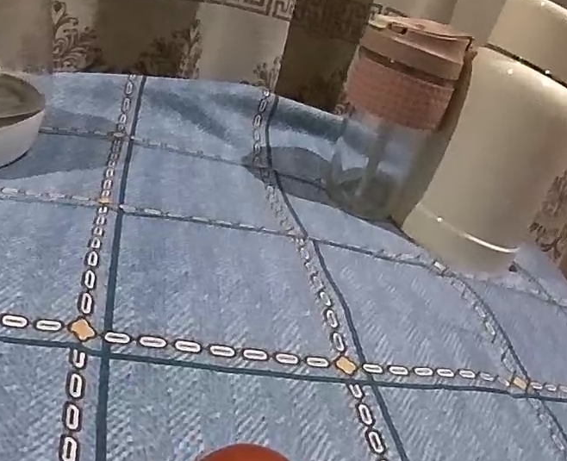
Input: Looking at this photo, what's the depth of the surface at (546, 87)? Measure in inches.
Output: ~15.3 inches
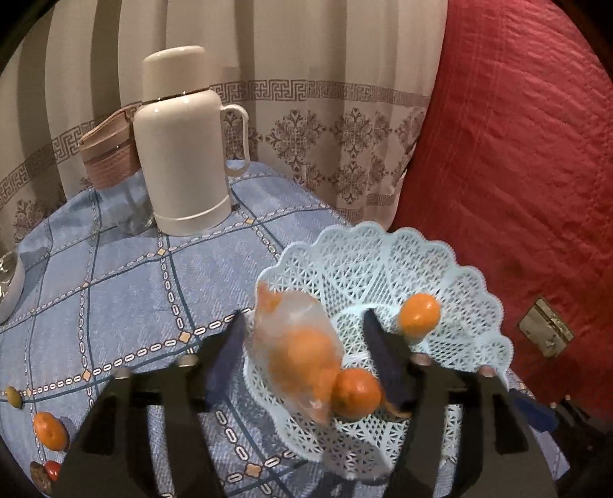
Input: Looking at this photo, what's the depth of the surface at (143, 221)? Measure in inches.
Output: ~12.0 inches
